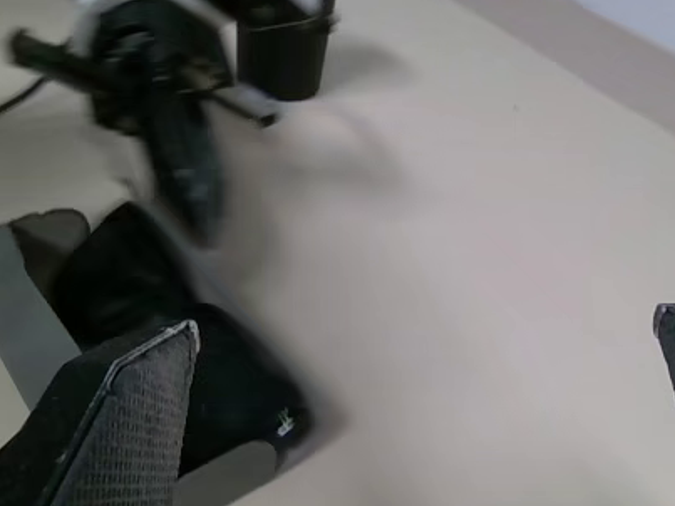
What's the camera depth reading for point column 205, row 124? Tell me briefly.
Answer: 27.7 cm or so.
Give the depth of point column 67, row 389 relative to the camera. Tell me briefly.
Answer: I'd say 7.2 cm.
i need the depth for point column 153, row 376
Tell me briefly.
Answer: That's 8.4 cm.
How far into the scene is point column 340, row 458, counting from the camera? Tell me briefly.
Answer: The camera is 22.5 cm from point column 340, row 458.
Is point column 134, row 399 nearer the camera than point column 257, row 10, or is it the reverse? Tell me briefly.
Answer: Going with point column 134, row 399.
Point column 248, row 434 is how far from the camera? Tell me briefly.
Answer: Its depth is about 19.7 cm.
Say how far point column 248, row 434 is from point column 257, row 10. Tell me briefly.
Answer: Around 17.1 cm, point to point.
